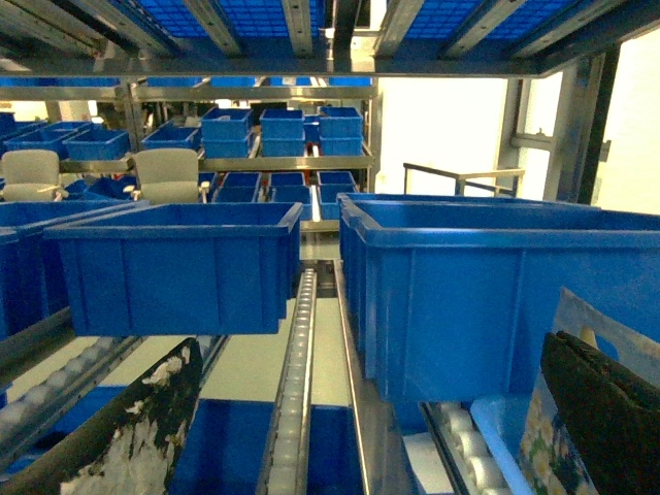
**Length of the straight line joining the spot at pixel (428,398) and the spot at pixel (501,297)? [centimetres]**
11.9 centimetres.

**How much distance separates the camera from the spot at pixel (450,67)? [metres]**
0.890 metres.

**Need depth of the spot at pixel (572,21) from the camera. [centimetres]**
68.1 centimetres.

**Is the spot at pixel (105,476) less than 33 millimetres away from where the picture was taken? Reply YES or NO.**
NO.

